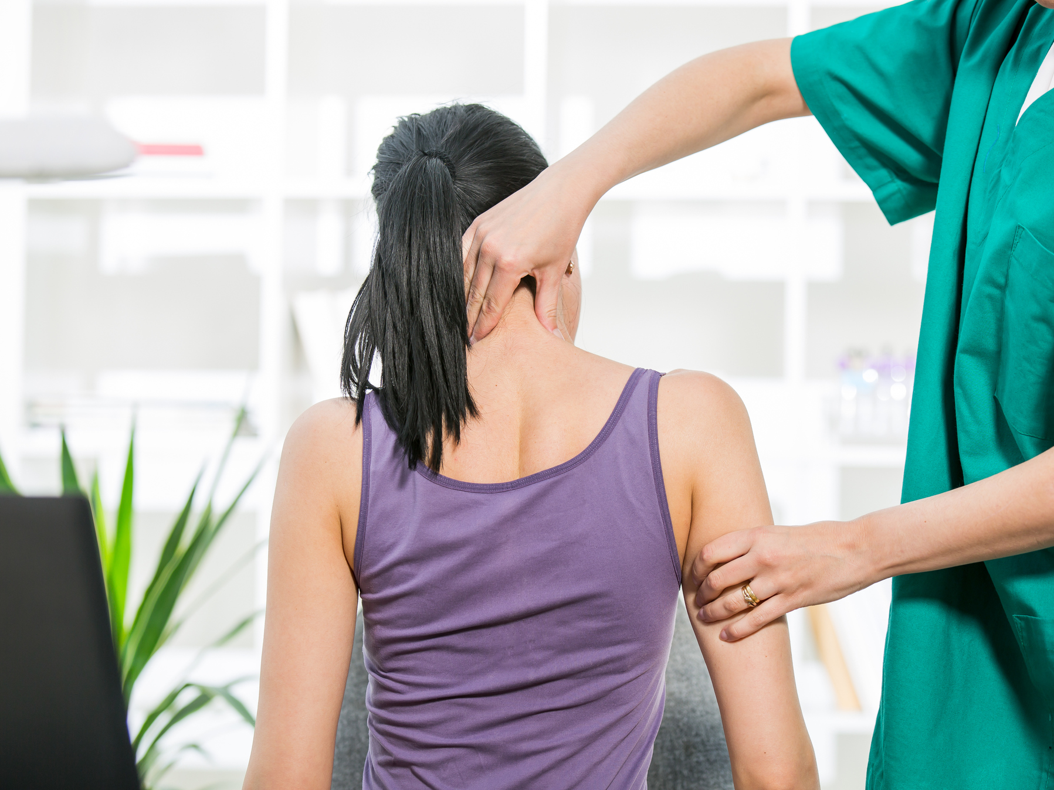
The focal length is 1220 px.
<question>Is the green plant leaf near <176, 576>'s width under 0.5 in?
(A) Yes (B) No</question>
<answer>B</answer>
